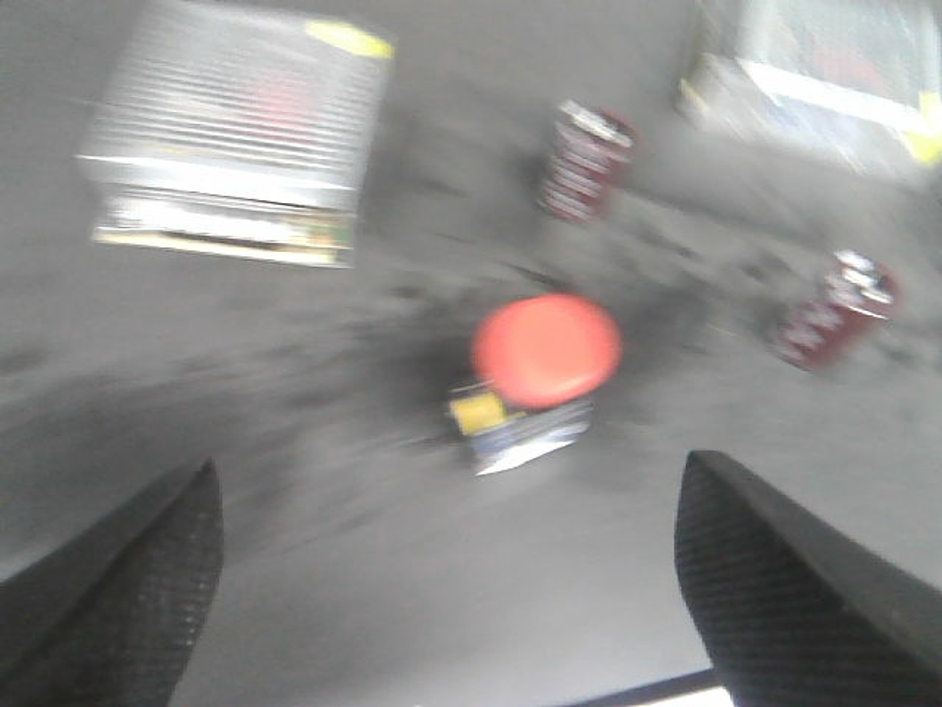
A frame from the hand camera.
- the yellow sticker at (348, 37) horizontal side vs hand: left
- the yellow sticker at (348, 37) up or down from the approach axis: up
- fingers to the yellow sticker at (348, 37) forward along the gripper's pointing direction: 11.2 inches
